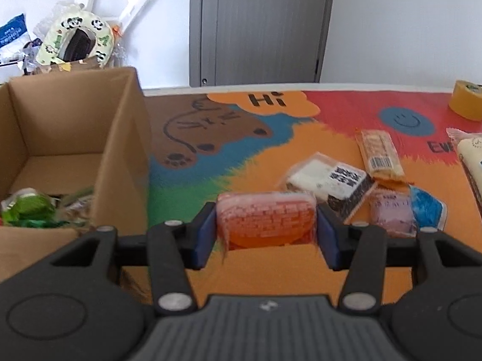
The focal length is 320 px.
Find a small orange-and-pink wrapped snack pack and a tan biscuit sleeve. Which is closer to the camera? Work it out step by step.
Small orange-and-pink wrapped snack pack: pixel (266, 221), depth ≈ 13.4 cm
Tan biscuit sleeve: pixel (379, 151), depth ≈ 32.8 cm
Compare the depths: 13.4 < 32.8
Closer: small orange-and-pink wrapped snack pack
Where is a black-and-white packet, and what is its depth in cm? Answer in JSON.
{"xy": [331, 184], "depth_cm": 26.6}
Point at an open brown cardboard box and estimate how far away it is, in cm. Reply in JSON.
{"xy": [60, 123], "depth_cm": 27.4}
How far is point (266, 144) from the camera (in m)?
0.364
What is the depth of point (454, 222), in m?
0.272
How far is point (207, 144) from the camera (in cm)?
35.4
